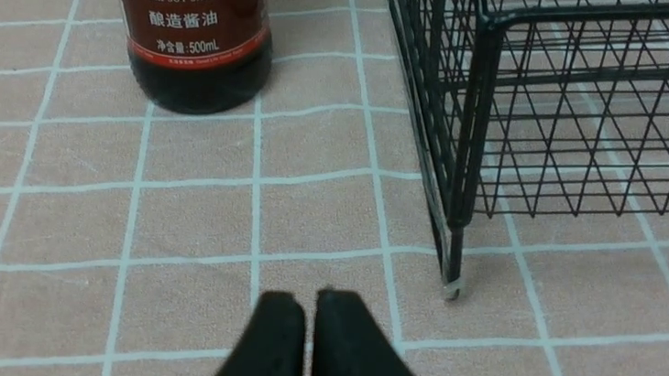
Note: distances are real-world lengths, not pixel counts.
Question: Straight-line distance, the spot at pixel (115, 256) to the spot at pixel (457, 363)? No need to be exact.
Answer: 13 centimeters.

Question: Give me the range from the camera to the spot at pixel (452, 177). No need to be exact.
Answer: 27 centimeters.

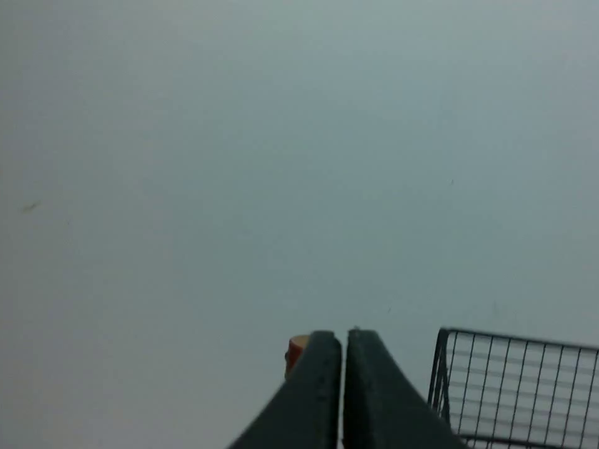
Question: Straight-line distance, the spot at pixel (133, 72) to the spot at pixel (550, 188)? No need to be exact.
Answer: 42 centimeters.

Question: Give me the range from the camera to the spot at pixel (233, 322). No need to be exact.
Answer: 59 centimeters.

